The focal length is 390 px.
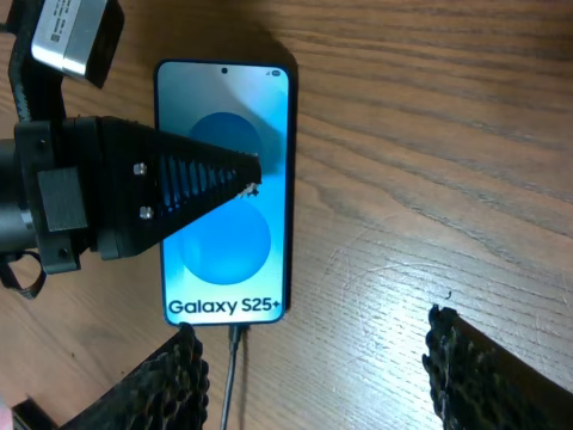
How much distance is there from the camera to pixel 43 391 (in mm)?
512

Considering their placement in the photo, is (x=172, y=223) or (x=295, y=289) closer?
(x=172, y=223)

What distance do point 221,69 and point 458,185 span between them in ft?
0.451

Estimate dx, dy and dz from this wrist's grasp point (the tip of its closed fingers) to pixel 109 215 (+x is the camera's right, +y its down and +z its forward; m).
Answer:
(-0.085, -0.034, 0.087)

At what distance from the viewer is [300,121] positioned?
0.224 metres

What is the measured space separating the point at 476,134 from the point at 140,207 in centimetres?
16.2

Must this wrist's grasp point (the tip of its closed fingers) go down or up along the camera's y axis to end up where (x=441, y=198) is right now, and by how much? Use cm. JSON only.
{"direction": "up", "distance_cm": 4.2}

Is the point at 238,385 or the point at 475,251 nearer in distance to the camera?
the point at 475,251

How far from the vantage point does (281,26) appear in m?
0.222

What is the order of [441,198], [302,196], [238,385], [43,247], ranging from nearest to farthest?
[43,247]
[441,198]
[302,196]
[238,385]

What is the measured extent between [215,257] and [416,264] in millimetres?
115

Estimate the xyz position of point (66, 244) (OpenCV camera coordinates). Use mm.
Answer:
(-93, 12, 166)

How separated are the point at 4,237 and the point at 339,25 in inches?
7.55

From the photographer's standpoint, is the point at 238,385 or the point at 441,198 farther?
the point at 238,385

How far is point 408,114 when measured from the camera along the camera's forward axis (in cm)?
18.8

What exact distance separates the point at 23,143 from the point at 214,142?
9.1 cm

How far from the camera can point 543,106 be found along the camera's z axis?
0.510 feet

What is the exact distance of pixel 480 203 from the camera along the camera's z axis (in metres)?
0.176

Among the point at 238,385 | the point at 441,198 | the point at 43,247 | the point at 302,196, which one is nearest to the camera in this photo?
the point at 43,247

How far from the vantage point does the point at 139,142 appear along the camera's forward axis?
18.6cm

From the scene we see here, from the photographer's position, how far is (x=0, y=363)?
587mm

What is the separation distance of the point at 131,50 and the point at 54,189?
182mm

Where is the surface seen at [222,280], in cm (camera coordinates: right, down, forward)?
(-3.8, 3.9, 23.7)

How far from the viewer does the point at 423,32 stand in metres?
0.178

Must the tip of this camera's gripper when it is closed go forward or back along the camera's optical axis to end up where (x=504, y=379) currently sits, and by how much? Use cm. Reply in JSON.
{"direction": "back", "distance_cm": 3.1}

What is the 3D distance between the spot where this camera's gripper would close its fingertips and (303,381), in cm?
17.8

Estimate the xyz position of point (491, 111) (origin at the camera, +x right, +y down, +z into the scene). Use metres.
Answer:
(0.091, -0.046, 0.167)
